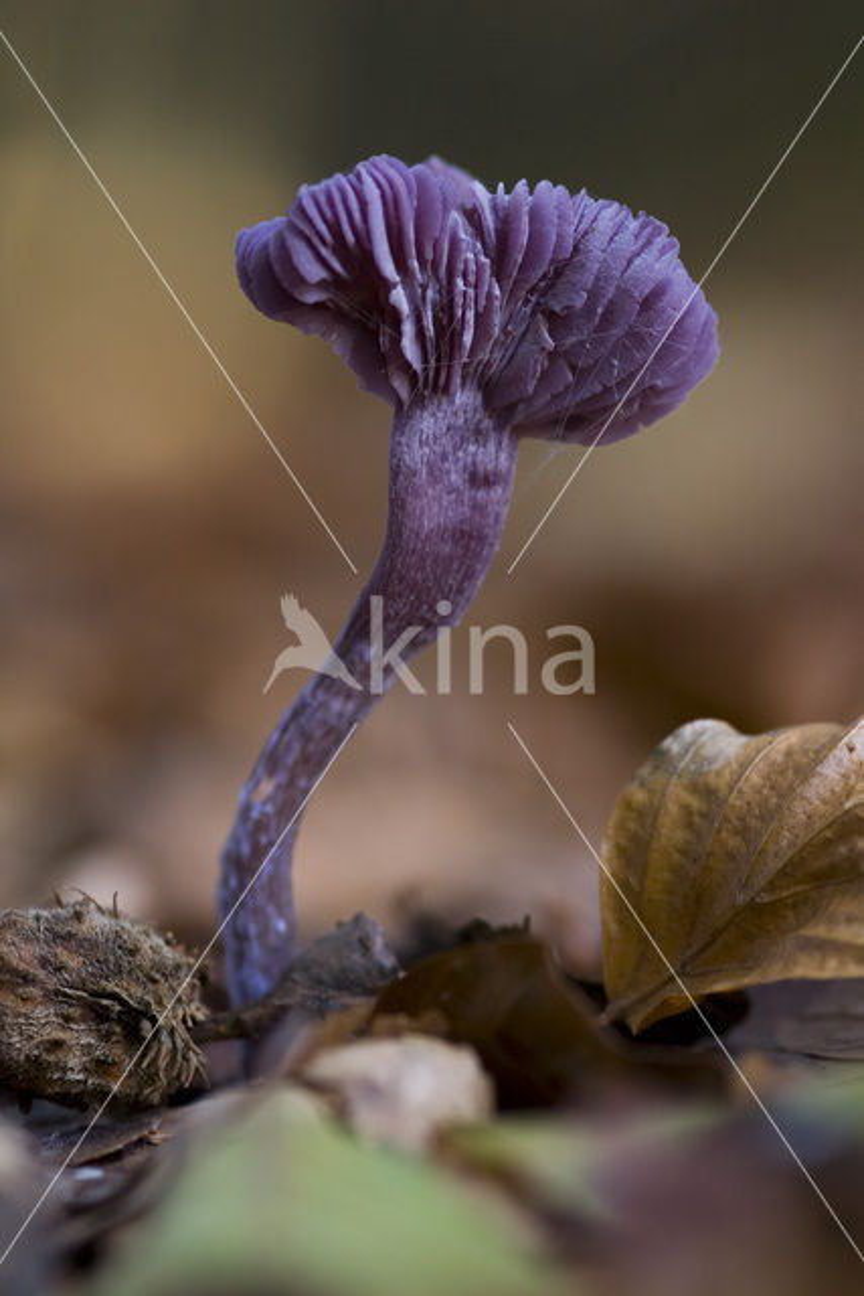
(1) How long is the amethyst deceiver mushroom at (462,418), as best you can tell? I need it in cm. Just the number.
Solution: 7.0
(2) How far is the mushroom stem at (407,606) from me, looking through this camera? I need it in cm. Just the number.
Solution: 13.5
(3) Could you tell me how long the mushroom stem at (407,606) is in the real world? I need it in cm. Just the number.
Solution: 5.6
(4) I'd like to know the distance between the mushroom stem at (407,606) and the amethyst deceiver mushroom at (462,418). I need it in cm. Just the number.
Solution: 1.7
